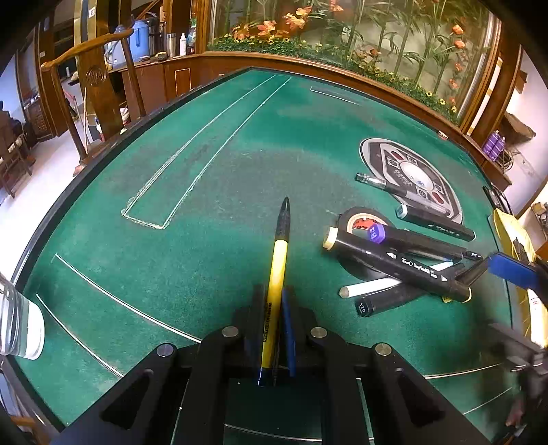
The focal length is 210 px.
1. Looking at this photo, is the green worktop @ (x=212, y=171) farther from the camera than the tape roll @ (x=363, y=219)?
Yes.
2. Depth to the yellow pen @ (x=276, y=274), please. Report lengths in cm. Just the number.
12.9
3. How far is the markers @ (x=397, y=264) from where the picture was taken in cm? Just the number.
11.8
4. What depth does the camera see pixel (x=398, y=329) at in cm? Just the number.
12.1
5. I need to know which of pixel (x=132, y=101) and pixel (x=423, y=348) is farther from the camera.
pixel (x=132, y=101)
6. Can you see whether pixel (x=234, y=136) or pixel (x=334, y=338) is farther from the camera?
pixel (x=234, y=136)
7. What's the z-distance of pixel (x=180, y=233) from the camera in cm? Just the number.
14.6
